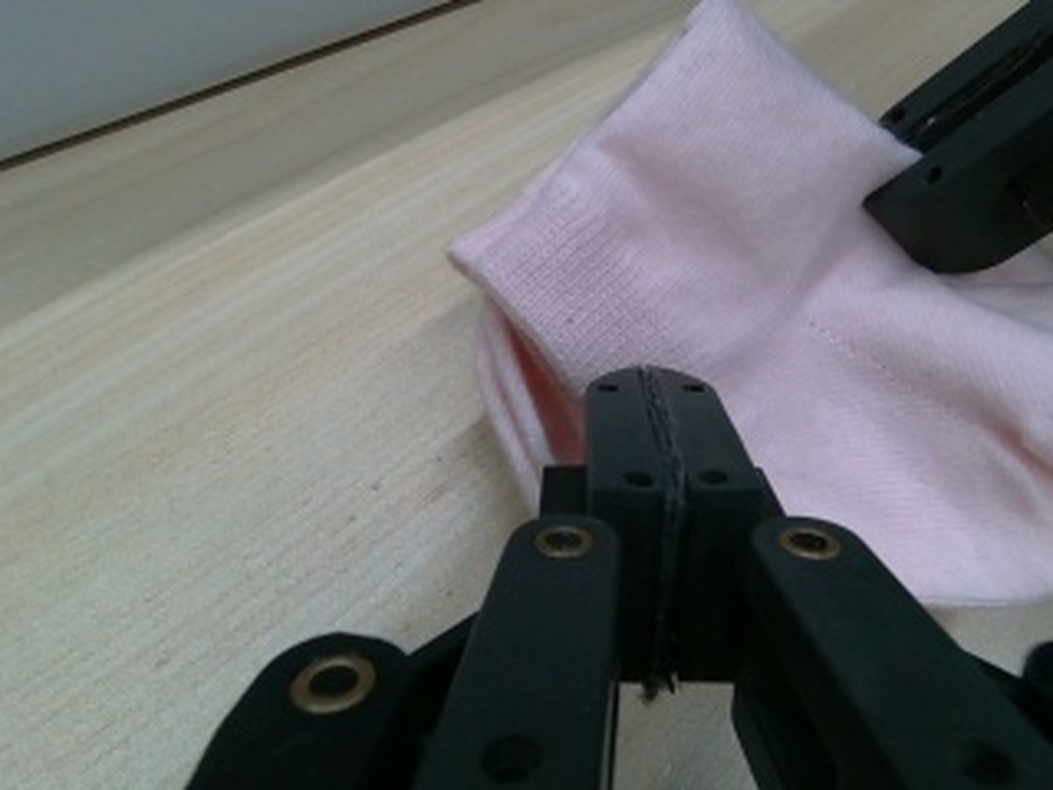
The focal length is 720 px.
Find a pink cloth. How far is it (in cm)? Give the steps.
Pixel: (942, 413)
Edges: (545, 176), (1052, 591)
Span in the image = √((1052 − 545)² + (591 − 176)²) = 655 px
Real span ≈ 8.9 cm
Distance from the camera = focal length × real span ÷ span in the image = 720 × 8.9 ÷ 655 = 9.8 cm
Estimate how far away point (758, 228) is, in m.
0.105
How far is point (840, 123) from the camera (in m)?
0.104
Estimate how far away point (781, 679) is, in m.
0.062
